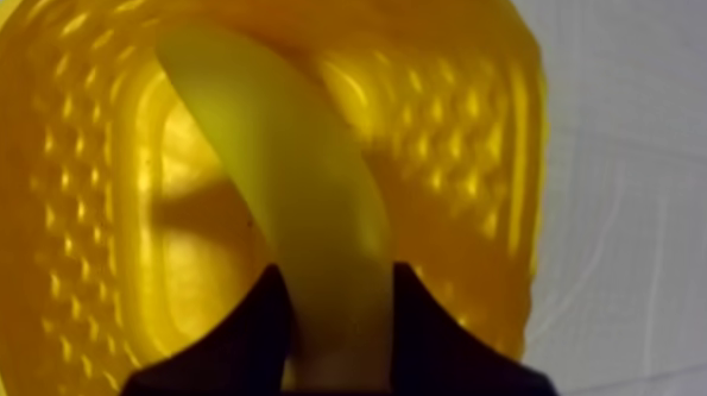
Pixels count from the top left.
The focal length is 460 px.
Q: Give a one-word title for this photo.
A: Banana
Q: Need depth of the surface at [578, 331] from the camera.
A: around 270 millimetres
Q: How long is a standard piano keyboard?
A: A full 88-key piano keyboard is about 1.2 metres long.
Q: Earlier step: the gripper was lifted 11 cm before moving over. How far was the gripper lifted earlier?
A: 11 cm
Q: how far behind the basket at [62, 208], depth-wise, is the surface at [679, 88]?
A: around 107 millimetres
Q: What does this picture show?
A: A gripper's dark fingers are around a curved yellow banana over a textured yellow basket on a pale surface.
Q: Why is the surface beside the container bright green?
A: It isn't green; the surface beside the container is a pale grey.
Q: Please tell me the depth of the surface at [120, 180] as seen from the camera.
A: around 194 millimetres
